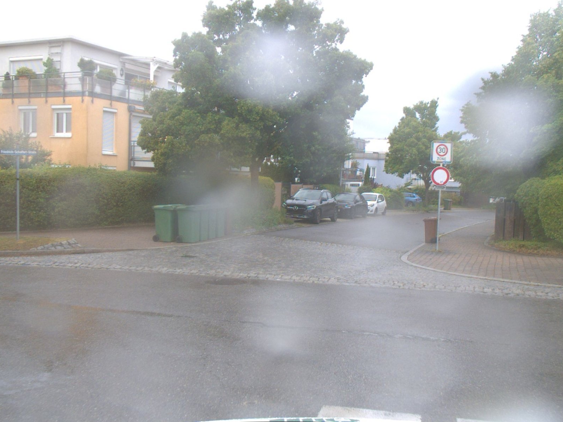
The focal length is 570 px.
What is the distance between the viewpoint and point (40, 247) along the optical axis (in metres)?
14.6

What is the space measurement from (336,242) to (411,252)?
261 centimetres

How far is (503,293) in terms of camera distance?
987 cm

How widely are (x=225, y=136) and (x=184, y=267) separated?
772cm

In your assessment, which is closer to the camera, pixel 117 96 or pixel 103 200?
pixel 103 200

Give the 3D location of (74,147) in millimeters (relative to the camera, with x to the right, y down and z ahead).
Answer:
(-9868, -2870, 27160)

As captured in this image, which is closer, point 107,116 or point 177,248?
point 177,248

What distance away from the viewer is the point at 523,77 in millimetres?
23679

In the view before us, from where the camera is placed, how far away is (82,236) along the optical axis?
1858 cm

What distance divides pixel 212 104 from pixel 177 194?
4318mm

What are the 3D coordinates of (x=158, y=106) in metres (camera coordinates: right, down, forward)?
(-4.61, -3.75, 21.32)

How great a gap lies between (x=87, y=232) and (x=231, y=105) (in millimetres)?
6837

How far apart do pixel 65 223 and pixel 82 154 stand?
21.8 ft

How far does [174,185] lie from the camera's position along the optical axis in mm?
22906

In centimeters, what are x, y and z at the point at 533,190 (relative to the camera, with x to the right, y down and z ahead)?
(850, -67, 1909)

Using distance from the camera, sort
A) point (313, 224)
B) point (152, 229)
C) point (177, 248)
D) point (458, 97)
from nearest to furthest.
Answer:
point (177, 248), point (458, 97), point (152, 229), point (313, 224)

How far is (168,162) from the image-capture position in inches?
767

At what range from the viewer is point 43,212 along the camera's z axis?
68.2ft

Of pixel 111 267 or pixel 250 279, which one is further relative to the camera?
pixel 111 267

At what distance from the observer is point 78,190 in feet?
68.6

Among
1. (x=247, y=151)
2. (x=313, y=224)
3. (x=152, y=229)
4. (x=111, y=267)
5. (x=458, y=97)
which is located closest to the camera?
(x=111, y=267)

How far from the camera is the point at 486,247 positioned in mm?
20025

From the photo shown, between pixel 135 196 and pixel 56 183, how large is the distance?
278 cm
